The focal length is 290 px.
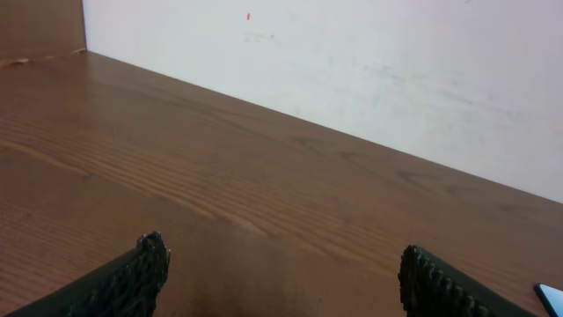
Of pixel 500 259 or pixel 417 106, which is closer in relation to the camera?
pixel 500 259

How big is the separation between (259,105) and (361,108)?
0.22 meters

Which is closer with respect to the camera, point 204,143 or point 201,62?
point 204,143

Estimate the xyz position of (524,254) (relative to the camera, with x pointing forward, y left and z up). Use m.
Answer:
(0.419, -0.356, -0.140)

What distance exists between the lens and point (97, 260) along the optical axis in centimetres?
24.5

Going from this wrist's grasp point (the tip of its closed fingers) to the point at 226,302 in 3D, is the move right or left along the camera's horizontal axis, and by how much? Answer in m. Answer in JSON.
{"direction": "left", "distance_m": 0.049}

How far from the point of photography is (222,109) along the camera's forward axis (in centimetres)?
55.9

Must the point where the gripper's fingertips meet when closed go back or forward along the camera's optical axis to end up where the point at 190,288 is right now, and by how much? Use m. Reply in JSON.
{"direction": "forward", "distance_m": 0.151}

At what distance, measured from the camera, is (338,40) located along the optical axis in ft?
1.75

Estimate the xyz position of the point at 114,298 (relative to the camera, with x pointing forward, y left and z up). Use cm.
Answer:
(7.3, 4.3, -3.6)

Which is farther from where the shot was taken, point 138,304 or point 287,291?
point 287,291

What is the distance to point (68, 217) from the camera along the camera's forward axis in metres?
0.27

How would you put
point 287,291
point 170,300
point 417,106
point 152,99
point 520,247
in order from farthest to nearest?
point 417,106
point 152,99
point 520,247
point 287,291
point 170,300

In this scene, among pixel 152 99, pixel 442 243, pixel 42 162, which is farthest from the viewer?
pixel 152 99

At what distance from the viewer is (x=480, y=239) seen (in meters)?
0.42

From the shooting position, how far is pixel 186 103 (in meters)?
0.54

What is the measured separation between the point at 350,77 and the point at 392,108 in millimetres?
107

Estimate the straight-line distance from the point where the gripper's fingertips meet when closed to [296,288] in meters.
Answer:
0.20

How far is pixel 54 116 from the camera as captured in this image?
1.313 feet

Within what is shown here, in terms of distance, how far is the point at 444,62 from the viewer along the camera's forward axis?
0.52 meters

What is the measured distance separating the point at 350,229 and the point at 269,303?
6.06 inches

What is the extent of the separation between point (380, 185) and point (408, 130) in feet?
0.60

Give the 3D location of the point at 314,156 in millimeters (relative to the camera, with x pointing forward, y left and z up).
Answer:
(499, -53, 5)

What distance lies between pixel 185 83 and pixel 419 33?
1.552 ft

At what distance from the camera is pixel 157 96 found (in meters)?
0.53

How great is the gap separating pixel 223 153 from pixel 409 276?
37.1 cm

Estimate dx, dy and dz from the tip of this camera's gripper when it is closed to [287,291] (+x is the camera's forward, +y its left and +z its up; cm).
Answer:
(17.3, -0.4, -9.1)
